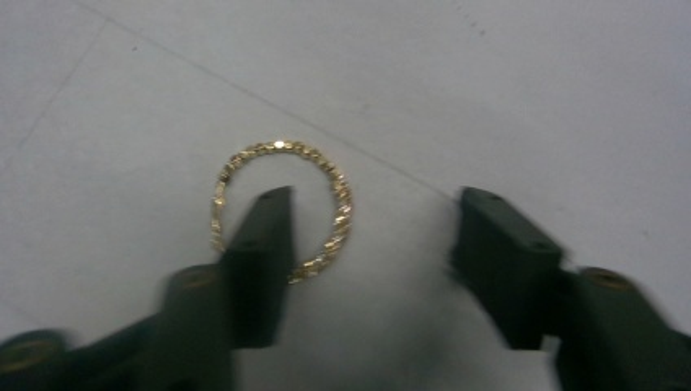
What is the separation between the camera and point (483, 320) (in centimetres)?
10.6

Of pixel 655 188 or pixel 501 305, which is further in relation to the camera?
pixel 655 188

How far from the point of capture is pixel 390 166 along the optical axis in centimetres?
11.1

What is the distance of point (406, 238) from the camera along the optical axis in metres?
0.108

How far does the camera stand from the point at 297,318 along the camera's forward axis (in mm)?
105

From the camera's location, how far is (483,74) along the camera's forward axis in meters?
0.115

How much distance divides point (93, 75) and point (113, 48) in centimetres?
1.1

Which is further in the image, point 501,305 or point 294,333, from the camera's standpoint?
point 294,333

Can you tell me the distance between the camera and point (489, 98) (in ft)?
0.374

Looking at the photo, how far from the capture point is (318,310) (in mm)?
105

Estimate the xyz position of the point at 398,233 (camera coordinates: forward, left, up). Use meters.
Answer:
(0.108, -0.016, -0.012)

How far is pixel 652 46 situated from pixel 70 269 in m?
0.199

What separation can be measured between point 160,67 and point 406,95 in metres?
0.081

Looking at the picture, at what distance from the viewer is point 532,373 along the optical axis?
104 mm

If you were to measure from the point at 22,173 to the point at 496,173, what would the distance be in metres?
0.149

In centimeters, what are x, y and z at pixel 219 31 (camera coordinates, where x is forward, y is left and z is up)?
(11.7, 4.2, 5.4)

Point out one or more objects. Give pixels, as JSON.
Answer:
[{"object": "gold bracelet", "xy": [343, 209]}]
